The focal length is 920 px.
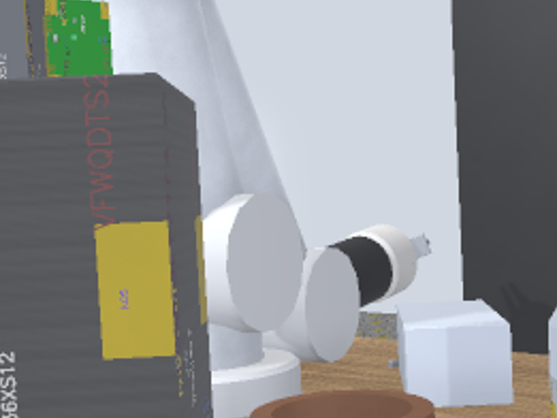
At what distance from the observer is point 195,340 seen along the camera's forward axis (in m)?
0.268

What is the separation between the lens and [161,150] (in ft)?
0.757

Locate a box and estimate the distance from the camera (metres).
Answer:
[455,352], 0.673 metres

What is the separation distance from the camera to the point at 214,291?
668 millimetres

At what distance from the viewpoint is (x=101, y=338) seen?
23.2cm
